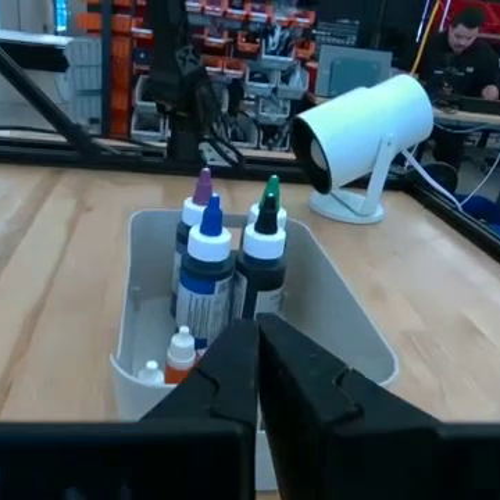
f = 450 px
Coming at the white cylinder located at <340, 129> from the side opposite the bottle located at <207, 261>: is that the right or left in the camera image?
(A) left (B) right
B

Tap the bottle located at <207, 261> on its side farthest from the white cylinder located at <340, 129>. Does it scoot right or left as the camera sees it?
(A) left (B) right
B

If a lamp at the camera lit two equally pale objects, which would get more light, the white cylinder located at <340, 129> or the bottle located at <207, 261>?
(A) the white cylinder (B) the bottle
B

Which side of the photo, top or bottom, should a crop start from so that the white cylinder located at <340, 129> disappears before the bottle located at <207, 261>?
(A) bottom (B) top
B

